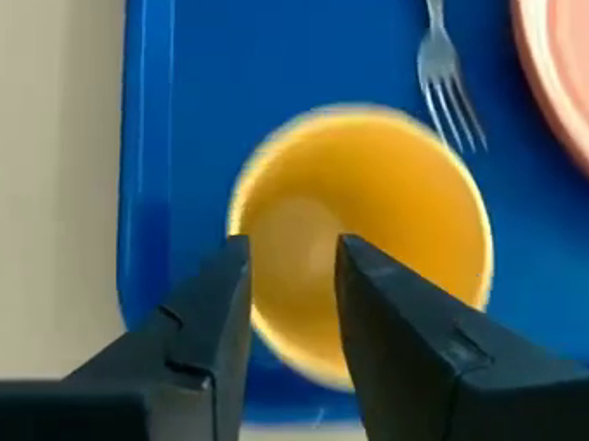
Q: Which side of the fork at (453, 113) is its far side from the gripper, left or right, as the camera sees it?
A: Right
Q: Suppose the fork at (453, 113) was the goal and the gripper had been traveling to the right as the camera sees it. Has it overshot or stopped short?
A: Stopped short
